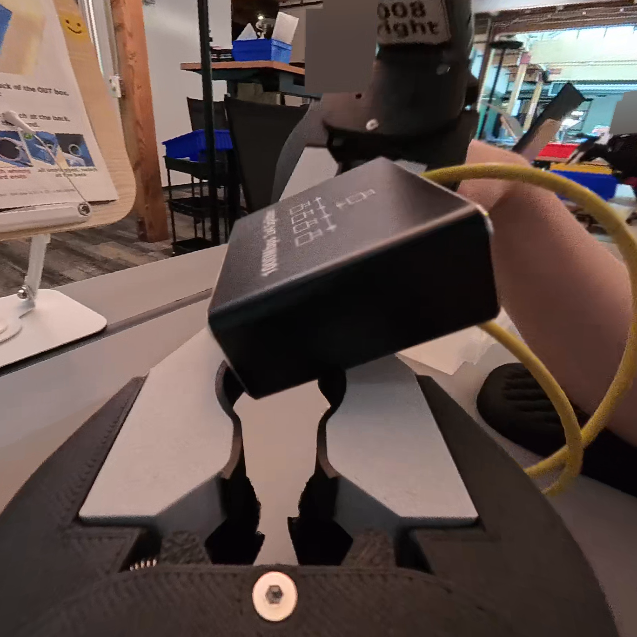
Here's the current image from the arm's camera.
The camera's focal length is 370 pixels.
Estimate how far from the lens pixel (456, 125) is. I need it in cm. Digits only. 18.5
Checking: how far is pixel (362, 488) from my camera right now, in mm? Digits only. 67
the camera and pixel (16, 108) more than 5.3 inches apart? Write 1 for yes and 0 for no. 1
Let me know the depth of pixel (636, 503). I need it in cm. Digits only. 28.5
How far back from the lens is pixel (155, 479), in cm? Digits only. 6.6
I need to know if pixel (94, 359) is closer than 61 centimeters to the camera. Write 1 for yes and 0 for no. 1
